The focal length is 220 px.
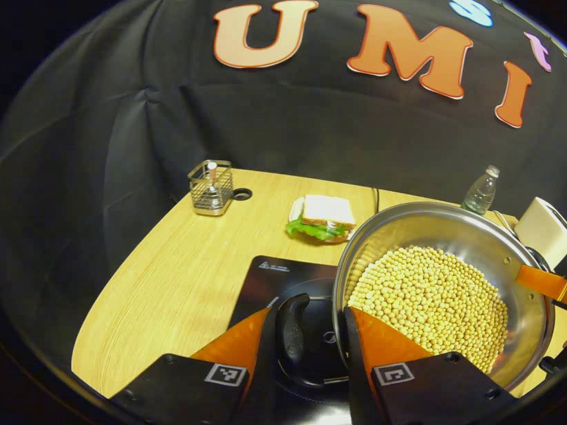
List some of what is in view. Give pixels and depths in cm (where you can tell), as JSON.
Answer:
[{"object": "black induction cooktop", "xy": [289, 280], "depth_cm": 27.5}, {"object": "clear water bottle", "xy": [481, 189]}, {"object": "steel pot", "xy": [530, 306]}, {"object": "white toaster", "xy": [546, 231]}, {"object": "sandwich", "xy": [323, 219], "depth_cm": 39.0}, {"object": "light wood-grain table", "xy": [177, 272], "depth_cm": 32.7}]

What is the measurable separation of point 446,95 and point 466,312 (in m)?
0.612

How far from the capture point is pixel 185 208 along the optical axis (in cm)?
47.5

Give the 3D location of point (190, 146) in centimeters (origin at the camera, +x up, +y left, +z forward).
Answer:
(27.2, 35.0, 73.1)

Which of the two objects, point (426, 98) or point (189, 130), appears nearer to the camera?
point (426, 98)

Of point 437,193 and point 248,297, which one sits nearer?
point 248,297

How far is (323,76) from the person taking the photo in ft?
1.598

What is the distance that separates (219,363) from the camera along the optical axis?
0.070 metres

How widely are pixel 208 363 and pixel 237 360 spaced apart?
0.045ft

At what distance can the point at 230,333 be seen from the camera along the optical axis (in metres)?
0.100

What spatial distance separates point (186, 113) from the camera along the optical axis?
2.139ft

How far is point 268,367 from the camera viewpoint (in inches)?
2.76

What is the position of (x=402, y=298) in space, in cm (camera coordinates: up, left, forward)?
(-9.4, -11.1, 17.2)

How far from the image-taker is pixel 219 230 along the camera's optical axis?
0.420 meters

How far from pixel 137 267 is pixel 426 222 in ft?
1.505

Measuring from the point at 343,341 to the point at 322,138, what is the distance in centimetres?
60.4

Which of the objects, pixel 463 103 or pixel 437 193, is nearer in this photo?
pixel 463 103

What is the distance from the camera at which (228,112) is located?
0.621 meters
